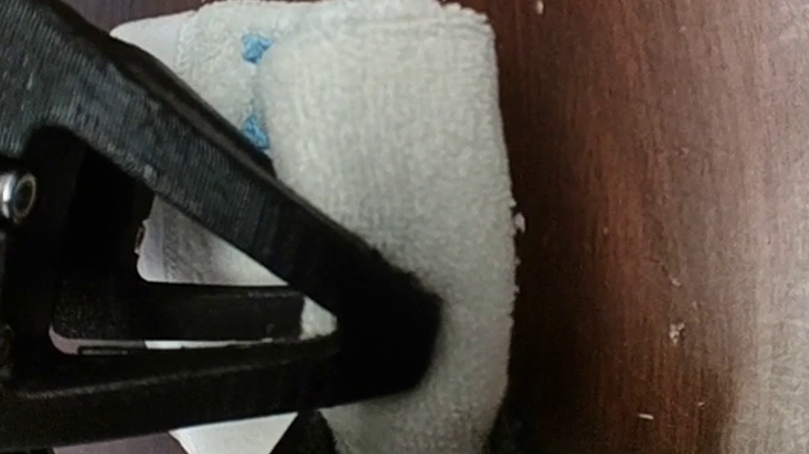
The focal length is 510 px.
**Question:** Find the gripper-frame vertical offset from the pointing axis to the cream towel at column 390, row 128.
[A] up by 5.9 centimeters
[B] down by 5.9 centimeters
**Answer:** [A] up by 5.9 centimeters

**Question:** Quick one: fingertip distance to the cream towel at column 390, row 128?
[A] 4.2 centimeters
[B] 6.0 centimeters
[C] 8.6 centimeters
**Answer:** [B] 6.0 centimeters

